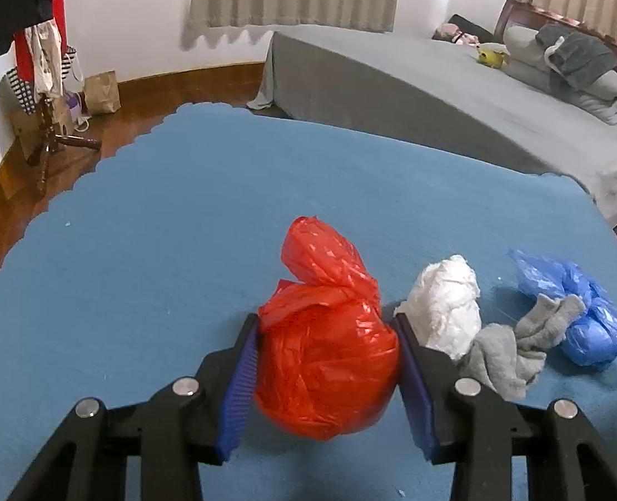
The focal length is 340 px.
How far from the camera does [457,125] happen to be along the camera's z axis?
2.629ft

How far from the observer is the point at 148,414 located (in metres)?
0.066

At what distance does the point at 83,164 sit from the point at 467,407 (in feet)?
5.640

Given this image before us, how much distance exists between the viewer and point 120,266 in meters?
0.215

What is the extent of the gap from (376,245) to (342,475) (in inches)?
6.35

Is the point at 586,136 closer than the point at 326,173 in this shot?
No

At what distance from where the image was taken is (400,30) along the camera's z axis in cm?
241.9

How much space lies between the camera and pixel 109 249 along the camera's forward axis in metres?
0.226

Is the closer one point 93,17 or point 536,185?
point 536,185

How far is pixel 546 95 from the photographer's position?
1.199 m

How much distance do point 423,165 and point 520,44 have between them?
5.739 ft

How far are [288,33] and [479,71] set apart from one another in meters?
0.992

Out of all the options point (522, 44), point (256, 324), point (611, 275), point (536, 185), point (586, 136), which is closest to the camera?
point (256, 324)

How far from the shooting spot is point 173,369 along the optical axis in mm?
164

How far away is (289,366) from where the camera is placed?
0.105m

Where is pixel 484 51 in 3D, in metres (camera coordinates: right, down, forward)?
(1.025, -1.177, 1.570)

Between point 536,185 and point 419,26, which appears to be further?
point 419,26

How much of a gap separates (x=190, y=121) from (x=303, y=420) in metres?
0.404

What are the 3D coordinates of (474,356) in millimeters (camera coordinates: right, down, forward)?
(78, 51, 142)

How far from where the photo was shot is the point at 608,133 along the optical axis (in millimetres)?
939

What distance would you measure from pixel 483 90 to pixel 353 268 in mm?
1093

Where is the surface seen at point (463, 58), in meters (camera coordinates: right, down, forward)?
(0.867, -1.086, 1.565)

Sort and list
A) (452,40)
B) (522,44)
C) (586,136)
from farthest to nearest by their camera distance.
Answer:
(452,40)
(522,44)
(586,136)
